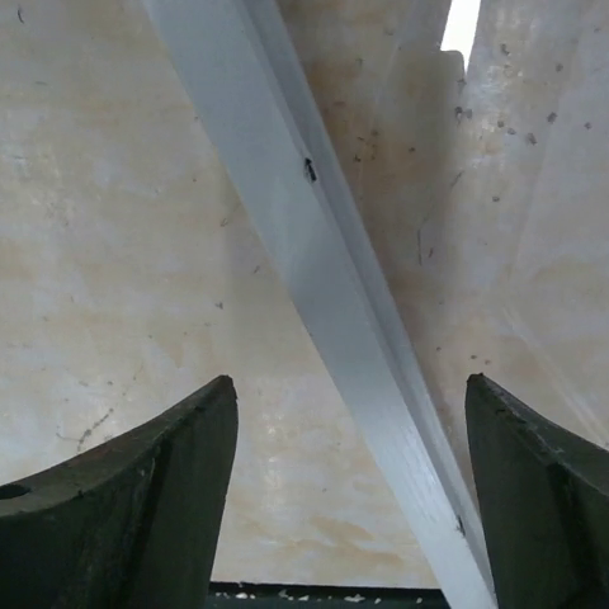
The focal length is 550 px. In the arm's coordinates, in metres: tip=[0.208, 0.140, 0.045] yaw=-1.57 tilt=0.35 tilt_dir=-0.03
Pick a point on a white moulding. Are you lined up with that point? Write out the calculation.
White moulding: at (225, 37)
Where the gripper would land: (351, 365)
Gap right in the picture ≈ -0.025 m
Gap up in the picture ≈ 0.084 m
Picture right, in the arm's axes = (cos(yaw), sin(yaw)) = (cos(-1.57), sin(-1.57)) = (0.001, -1.000)
Picture up, in the arm's axes = (-sin(yaw), cos(yaw)) = (1.000, 0.001)
Move = gap right × picture right + gap up × picture up = -0.025 × (0.001, -1.000) + 0.084 × (1.000, 0.001) = (0.084, 0.025) m
New position = tip + move = (0.208, 0.140) + (0.084, 0.025) = (0.292, 0.165) m
Distance to move = √(0.084² + 0.025²) = 0.088 m
Lined up (within 0.02 m)? 0.088 ≥ 0.02, so no
